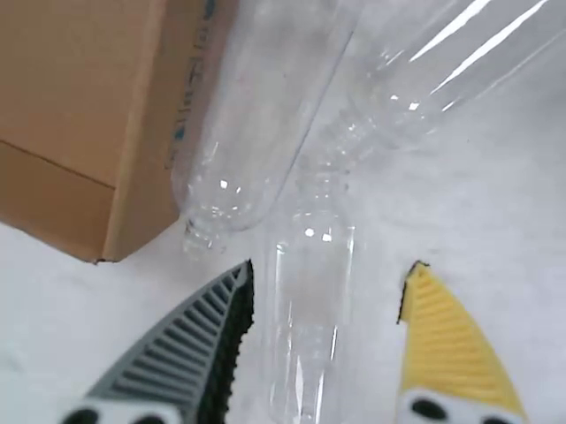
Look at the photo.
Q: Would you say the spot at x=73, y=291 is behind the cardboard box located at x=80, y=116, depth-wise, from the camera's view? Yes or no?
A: Yes.
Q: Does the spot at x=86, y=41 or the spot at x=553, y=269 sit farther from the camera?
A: The spot at x=86, y=41.
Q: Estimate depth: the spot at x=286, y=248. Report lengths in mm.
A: 189mm.
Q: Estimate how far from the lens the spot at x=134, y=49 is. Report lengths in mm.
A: 182mm.
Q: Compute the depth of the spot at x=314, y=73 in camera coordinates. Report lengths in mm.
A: 162mm.
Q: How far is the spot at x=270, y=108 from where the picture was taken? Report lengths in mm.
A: 171mm.
